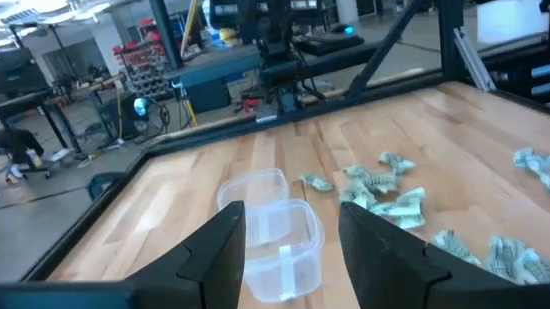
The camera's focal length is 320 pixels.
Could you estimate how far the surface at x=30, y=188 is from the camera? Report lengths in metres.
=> roughly 2.73 metres
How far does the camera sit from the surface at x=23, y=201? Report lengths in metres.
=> roughly 2.55 metres
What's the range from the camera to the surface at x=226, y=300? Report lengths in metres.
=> roughly 0.08 metres
